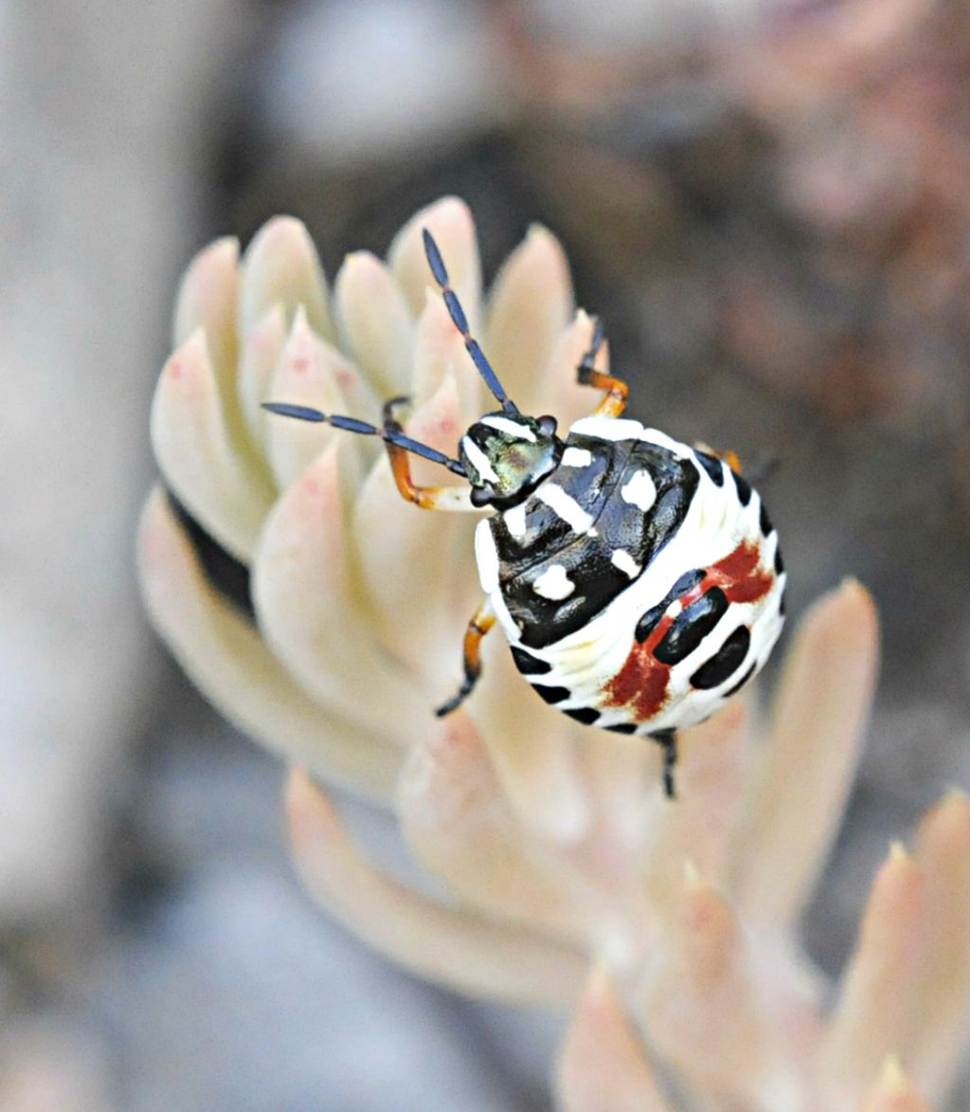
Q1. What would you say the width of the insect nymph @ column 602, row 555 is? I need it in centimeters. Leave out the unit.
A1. 0.8

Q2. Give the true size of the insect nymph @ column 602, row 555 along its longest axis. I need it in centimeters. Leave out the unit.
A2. 1.1

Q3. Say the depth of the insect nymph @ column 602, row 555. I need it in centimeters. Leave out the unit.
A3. 4.2

